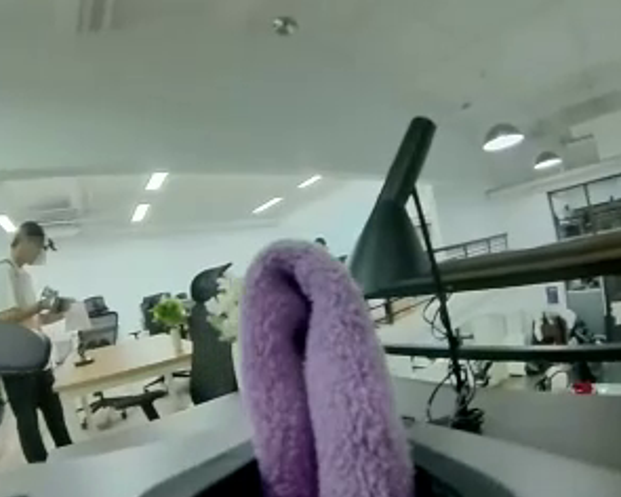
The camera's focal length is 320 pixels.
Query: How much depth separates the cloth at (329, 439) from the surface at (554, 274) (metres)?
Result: 0.46 meters.
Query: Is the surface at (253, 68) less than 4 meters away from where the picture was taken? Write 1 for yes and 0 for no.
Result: 1
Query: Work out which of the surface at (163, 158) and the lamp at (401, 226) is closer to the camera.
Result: The lamp at (401, 226).
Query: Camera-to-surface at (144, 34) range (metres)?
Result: 2.31 meters.
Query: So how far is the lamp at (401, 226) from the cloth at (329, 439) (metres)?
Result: 0.38 meters.
